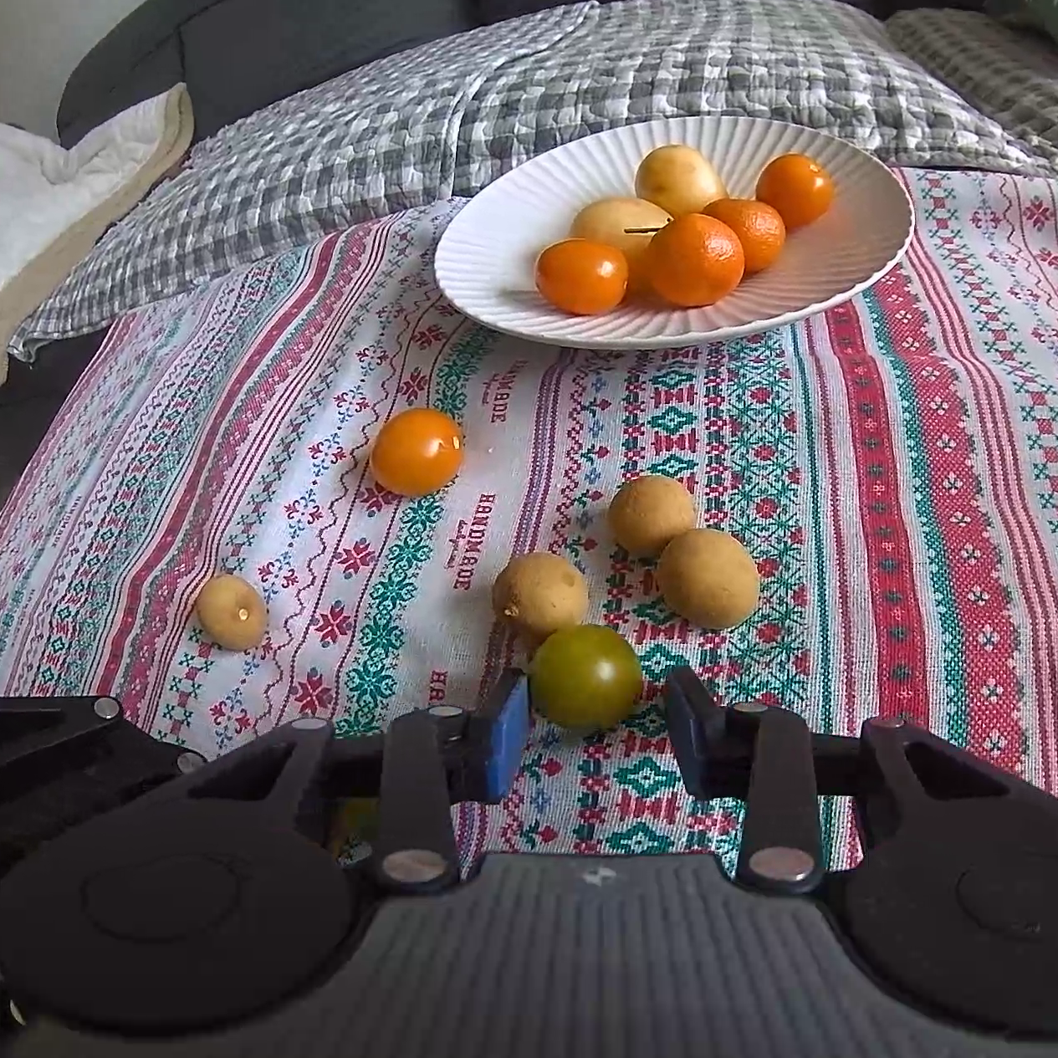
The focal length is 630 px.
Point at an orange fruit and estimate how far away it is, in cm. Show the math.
Location: (418, 451)
Endpoints: (416, 407), (416, 498)
Apparent span = 498 - 407 = 91 px
Physical span ~ 3.3 cm
Distance = focal length * physical span / apparent span = 630 * 3.3 / 91 = 22.8 cm
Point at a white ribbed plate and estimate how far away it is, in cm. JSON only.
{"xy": [502, 304], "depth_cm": 22.9}
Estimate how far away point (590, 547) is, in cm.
19.9
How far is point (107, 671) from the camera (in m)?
0.213
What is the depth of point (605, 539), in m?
0.198
